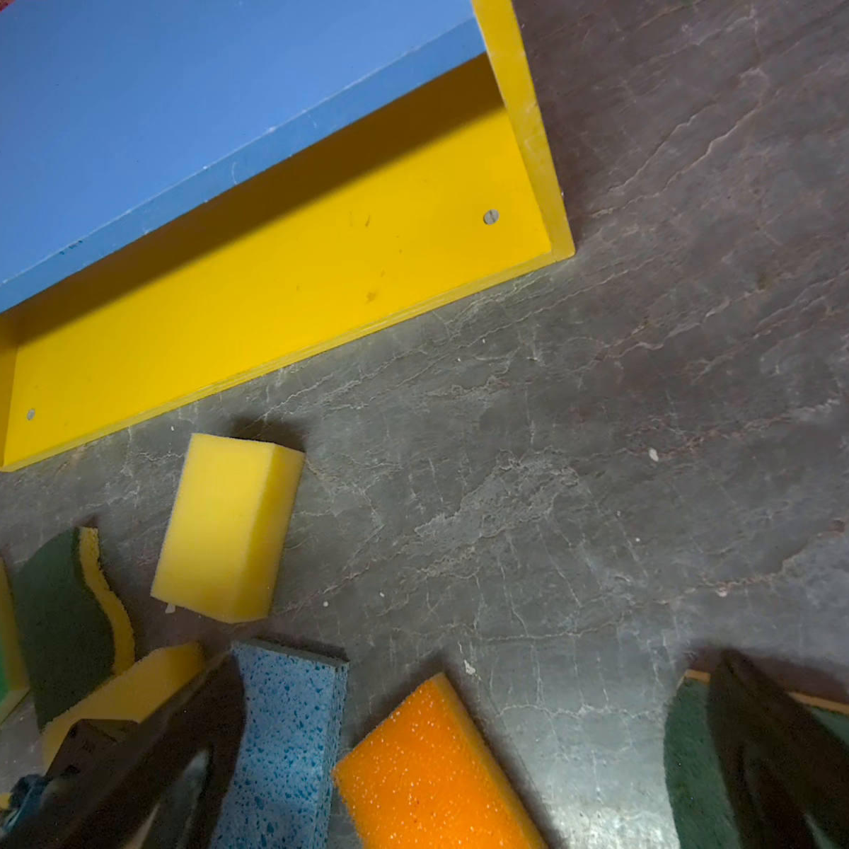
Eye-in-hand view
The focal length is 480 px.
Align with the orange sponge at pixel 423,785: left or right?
The orange sponge at pixel 423,785 is positioned to the gripper's left.
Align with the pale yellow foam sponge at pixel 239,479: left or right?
The pale yellow foam sponge at pixel 239,479 is positioned to the gripper's left.
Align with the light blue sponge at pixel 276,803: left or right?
The light blue sponge at pixel 276,803 is positioned to the gripper's left.
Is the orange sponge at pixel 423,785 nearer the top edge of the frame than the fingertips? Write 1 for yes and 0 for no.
0.
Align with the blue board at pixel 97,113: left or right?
The blue board at pixel 97,113 is positioned to the gripper's left.
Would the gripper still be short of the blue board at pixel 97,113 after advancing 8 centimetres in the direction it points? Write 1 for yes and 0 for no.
1
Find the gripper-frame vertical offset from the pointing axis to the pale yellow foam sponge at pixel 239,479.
In gripper coordinates, the vertical correction needed to align with the pale yellow foam sponge at pixel 239,479 is 74 millimetres down.
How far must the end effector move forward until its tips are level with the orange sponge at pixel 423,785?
The gripper's remaining advance to be level with the orange sponge at pixel 423,785 is 65 millimetres.
